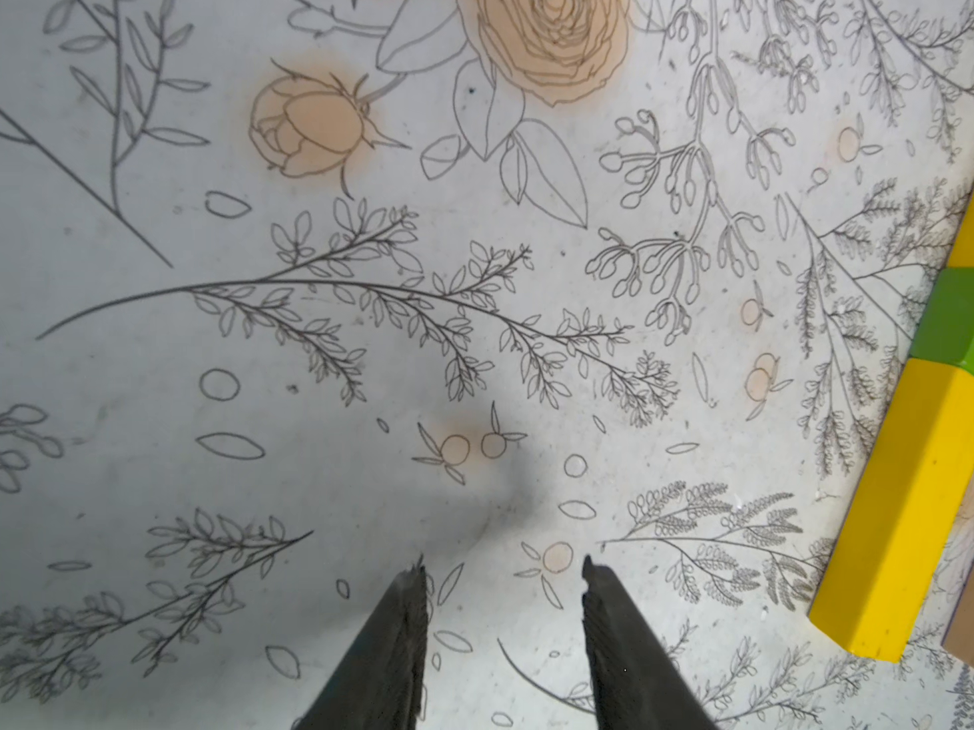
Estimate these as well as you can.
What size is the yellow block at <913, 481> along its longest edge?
89 millimeters.
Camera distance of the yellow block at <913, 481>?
139 millimeters.
